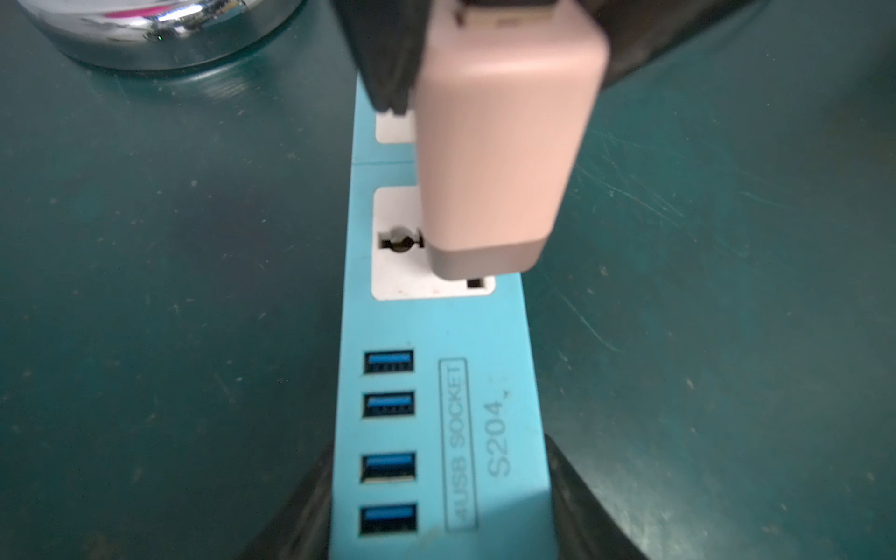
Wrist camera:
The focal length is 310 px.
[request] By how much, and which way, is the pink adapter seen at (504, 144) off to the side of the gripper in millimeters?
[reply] right 9
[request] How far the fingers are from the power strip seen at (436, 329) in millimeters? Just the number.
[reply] 40
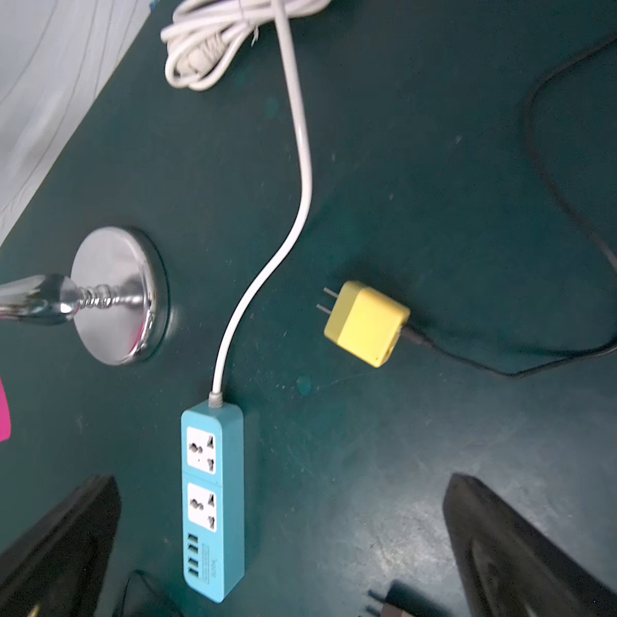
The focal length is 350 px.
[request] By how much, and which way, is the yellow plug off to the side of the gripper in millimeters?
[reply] right 62
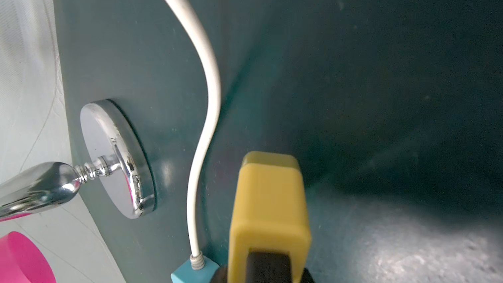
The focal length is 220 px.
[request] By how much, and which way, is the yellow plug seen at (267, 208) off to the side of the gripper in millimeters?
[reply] right 4
